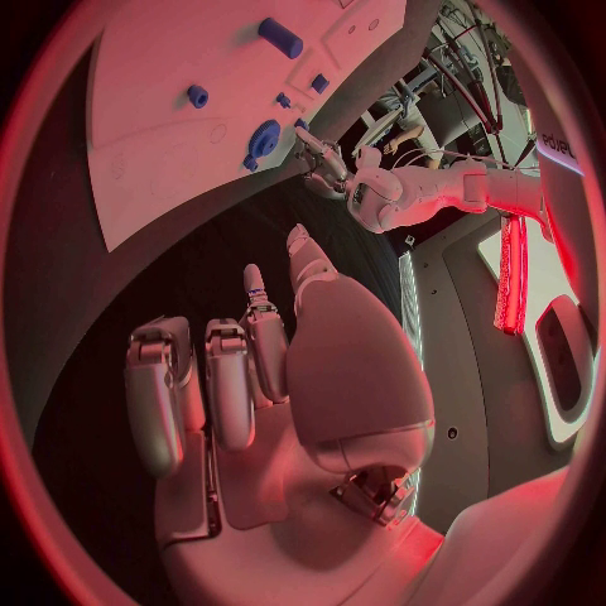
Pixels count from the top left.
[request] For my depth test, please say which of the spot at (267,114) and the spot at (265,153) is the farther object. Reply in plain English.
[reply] Given the spot at (267,114) and the spot at (265,153), the farther one from the lens is the spot at (265,153).
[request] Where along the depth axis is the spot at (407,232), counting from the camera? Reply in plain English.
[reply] The spot at (407,232) is at a depth of 251.8 centimeters.
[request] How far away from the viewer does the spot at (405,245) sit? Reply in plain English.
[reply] Seen from the camera, the spot at (405,245) lies at a depth of 260.1 centimeters.
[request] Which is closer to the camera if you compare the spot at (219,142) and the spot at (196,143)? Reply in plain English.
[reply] Between the spot at (219,142) and the spot at (196,143), the one closer to the camera is the spot at (196,143).
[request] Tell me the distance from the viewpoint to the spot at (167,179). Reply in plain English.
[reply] Along the camera's viewing axis, the spot at (167,179) is 13.5 centimeters out.
